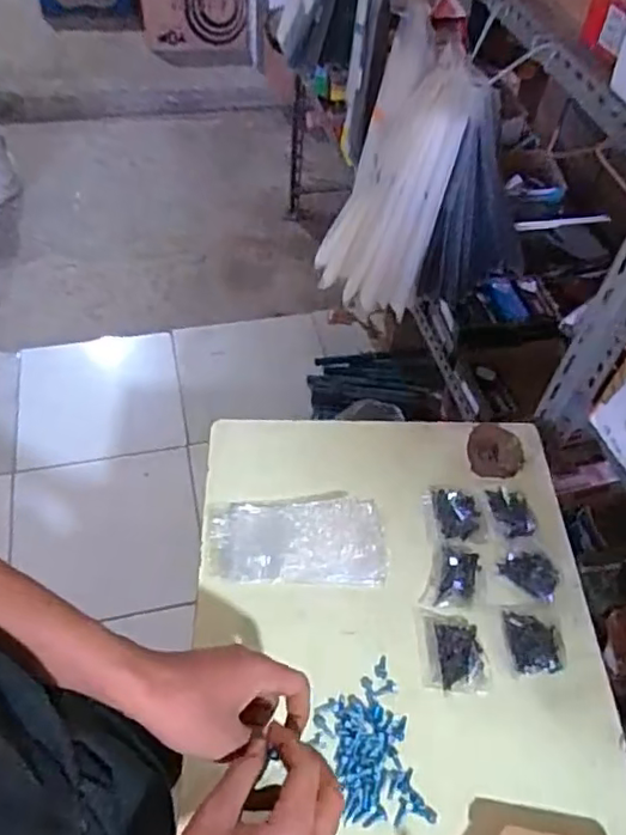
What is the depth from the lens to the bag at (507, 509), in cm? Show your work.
Opposite edges: (500, 486), (523, 537)
Real size parallel to the image plane ≈ 6.2 cm
Size in pixels = √((523 - 500)² + (537 - 486)²) = 56 px
Focal length ≈ 680 px
Distance from the camera = focal length · real size / size in pixels = 680 · 6.2 / 56 = 75.3 cm
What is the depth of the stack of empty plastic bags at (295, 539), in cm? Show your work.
Opposite edges: (204, 539), (385, 539)
Real size parallel to the image plane ≈ 18.5 cm
Size in pixels = 385 - 204 = 181 px
Distance from the camera = focal length · real size / size in pixels = 680 · 18.5 / 181 = 69.5 cm
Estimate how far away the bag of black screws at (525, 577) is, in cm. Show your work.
Opposite edges: (500, 560), (553, 597)
Real size parallel to the image plane ≈ 6.7 cm
Size in pixels = √((553 - 500)² + (597 - 560)²) = 65 px
Distance from the camera = focal length · real size / size in pixels = 680 · 6.7 / 65 = 70.1 cm
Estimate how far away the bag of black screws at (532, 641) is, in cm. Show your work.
Opposite edges: (532, 613), (532, 675)
Real size parallel to the image plane ≈ 6.0 cm
Size in pixels = 675 - 613 = 62 px
Distance from the camera = focal length · real size / size in pixels = 680 · 6.0 / 62 = 65.8 cm
